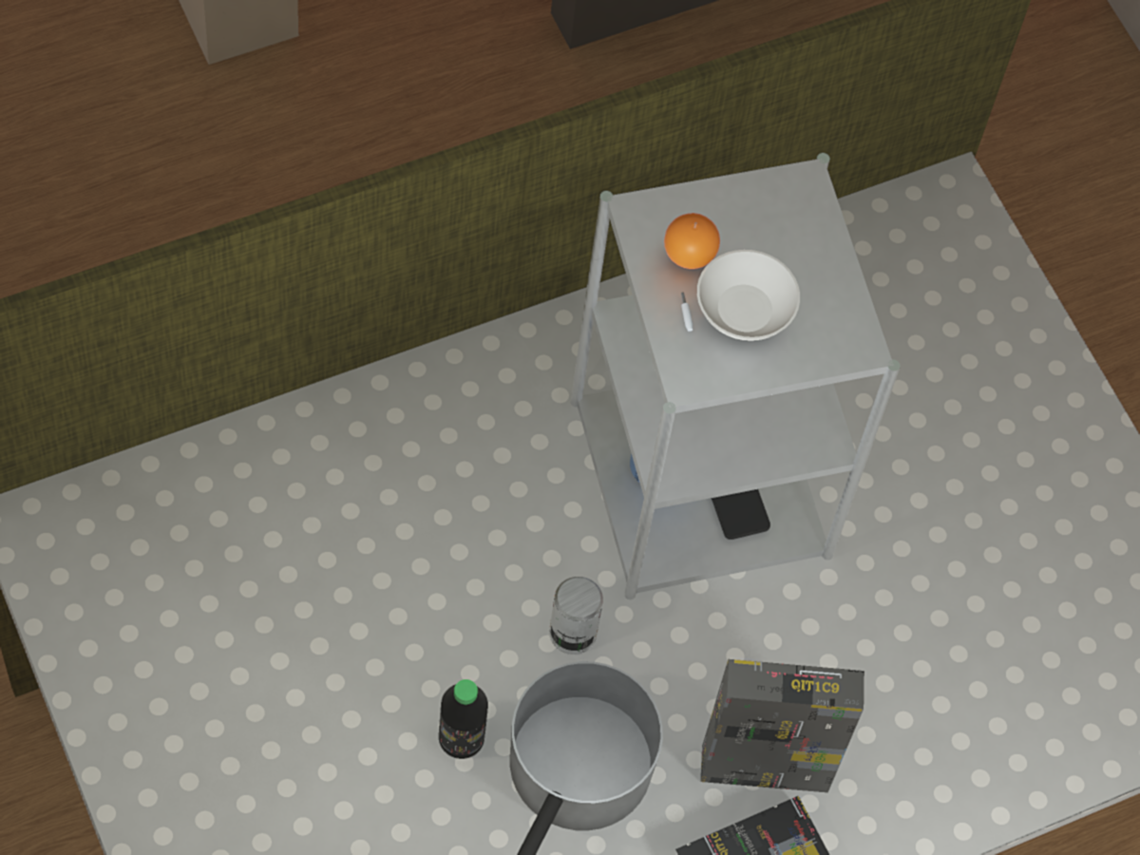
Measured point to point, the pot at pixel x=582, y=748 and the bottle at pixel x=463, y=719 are 0.2 m apart.
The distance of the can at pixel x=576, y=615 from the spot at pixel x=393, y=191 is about 0.6 m.
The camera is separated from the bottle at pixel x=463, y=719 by 3.7 m.
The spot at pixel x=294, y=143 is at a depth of 5.1 m.
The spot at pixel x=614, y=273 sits 4.2 m from the camera.
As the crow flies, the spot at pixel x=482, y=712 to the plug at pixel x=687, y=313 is 0.6 m.
